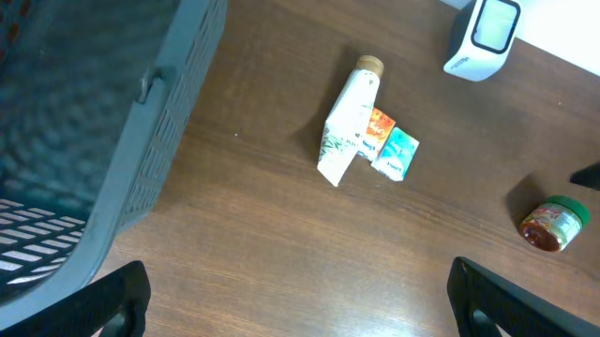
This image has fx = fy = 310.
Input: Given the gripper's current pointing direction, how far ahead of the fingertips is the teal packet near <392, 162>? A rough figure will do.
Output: 37 centimetres in the pointing direction.
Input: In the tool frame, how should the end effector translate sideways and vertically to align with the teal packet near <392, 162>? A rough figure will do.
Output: It's 15 centimetres right and 13 centimetres down.
